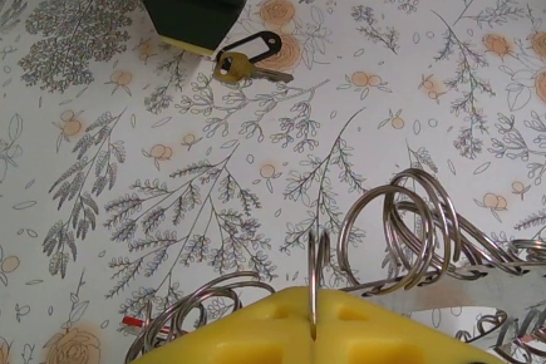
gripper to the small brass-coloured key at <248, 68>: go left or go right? left
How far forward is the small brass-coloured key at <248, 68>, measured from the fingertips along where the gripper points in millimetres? ~253 millimeters
